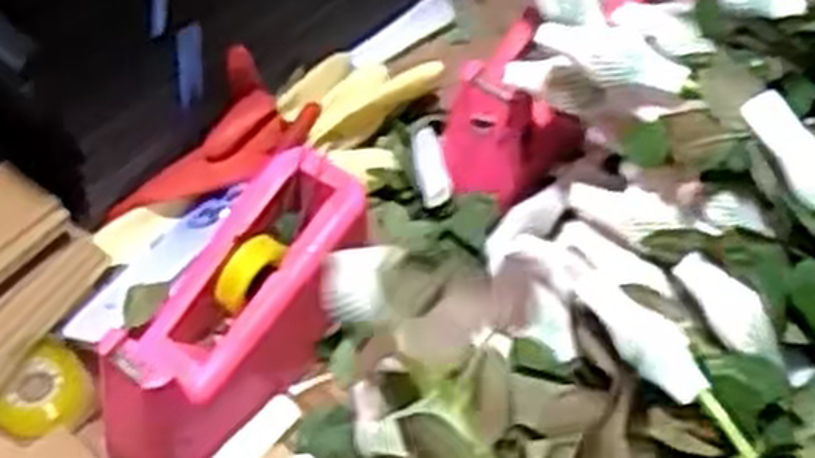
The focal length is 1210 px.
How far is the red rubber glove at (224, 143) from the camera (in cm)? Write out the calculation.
Edges: (240, 44), (110, 220)
Actual size ≈ 14.8 cm
Apparent size = √((240 − 110)² + (220 − 44)²) = 219 px
Distance from the camera = focal length × actual size / apparent size = 1210 × 14.8 / 219 = 81.8 cm
